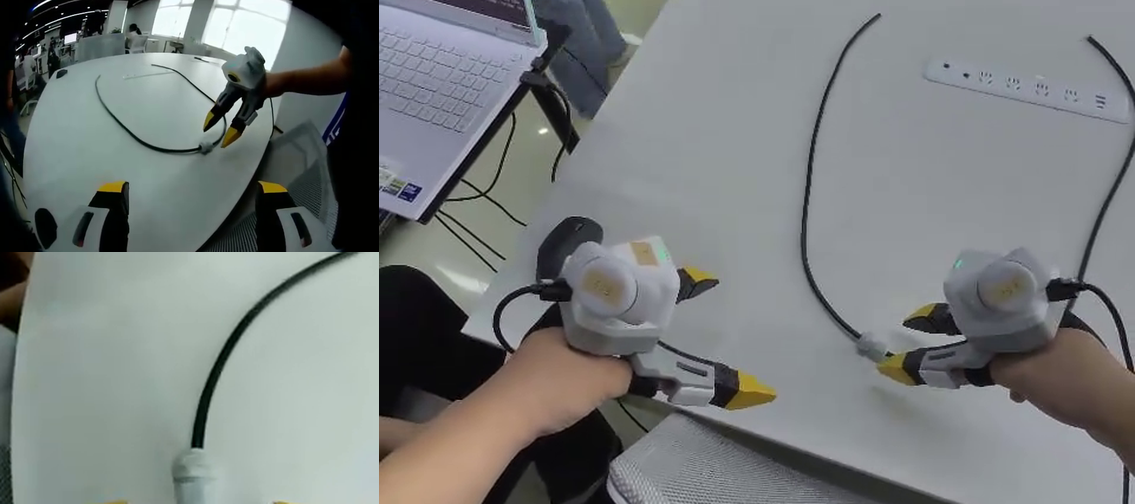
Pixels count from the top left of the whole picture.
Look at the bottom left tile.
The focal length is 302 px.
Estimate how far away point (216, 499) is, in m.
0.14
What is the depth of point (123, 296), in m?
0.25
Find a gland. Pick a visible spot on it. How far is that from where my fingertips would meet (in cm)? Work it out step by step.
Where the fingertips would meet: pixel (196, 498), depth ≈ 12.5 cm
Gland: pixel (190, 484), depth ≈ 14.3 cm
Forward = object depth - fingertip depth = 14.3 - 12.5 = 1.8 cm
Right of the fingertips ≈ -0.3 cm
Down from the fingertips ≈ 0.1 cm
Distance = √(forward² + right² + down²) = √(1.8² + (-0.3)² + 0.1²) = 1.8 cm
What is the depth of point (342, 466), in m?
0.14
